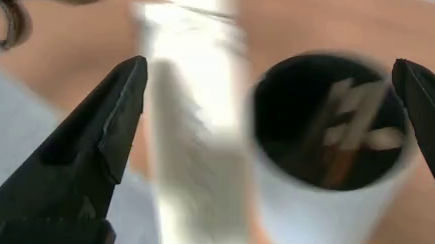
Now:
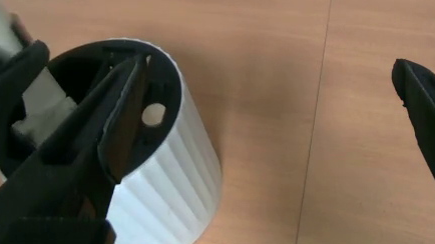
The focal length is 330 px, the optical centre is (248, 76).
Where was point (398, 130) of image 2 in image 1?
out of view
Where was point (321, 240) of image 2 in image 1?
out of view
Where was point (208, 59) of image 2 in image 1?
hidden
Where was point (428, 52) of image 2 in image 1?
out of view
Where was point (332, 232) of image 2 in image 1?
out of view
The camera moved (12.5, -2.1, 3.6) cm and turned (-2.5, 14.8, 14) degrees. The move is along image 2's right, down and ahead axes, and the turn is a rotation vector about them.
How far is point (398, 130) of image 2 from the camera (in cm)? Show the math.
Same point in image 1: out of view, so can't triangulate
Estimated depth ~ 43.9 cm
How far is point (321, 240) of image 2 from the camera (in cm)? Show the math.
Same point in image 1: out of view, so can't triangulate
Estimated depth ~ 36.5 cm
